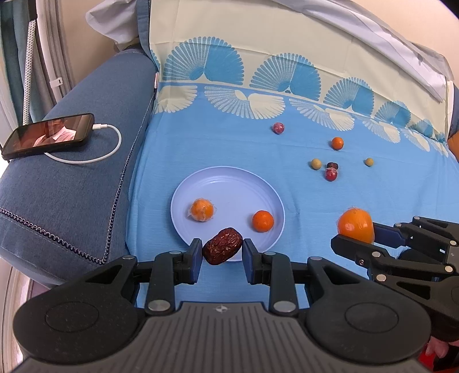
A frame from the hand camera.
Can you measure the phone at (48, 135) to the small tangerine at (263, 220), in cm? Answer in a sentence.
The vector from the phone at (48, 135) to the small tangerine at (263, 220) has a length of 36.3 centimeters.

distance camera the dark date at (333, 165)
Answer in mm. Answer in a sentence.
The distance between the lens and the dark date at (333, 165) is 478 millimeters.

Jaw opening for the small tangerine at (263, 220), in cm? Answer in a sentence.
A grasp on the small tangerine at (263, 220) requires a jaw opening of about 3.8 centimeters.

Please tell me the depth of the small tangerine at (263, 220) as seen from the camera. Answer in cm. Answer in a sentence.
The small tangerine at (263, 220) sits 34.6 centimeters from the camera.

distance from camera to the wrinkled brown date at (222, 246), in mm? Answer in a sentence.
In this image, the depth of the wrinkled brown date at (222, 246) is roughly 142 millimeters.

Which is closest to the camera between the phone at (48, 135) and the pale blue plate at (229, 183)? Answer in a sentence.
Out of the phone at (48, 135) and the pale blue plate at (229, 183), closest to the camera is the phone.

